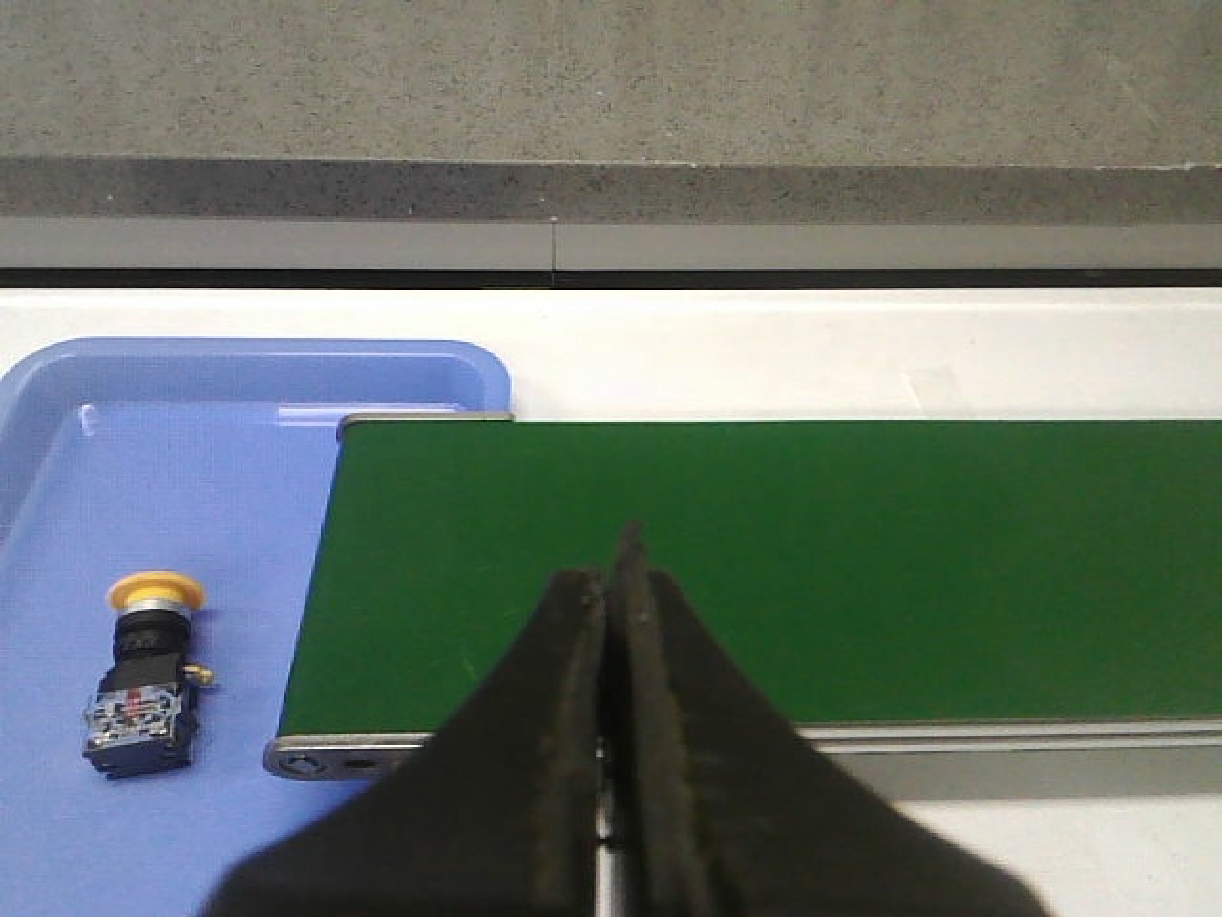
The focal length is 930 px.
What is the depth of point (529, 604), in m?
0.367
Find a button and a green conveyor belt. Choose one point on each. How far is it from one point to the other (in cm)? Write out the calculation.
Button: at (147, 669), depth ≈ 37.6 cm
Green conveyor belt: at (802, 564), depth ≈ 38.5 cm
Offset across the image ≈ 26.6 cm
Depth offset = 38.5 − 37.6 = 0.9 cm
Distance = √(offset across the image² + depth offset²) = √(26.6² + 0.9²) = 26.6 cm
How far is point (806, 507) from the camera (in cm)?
40.5
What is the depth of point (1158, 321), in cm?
58.9
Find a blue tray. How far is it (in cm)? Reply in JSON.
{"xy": [115, 459], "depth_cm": 48.3}
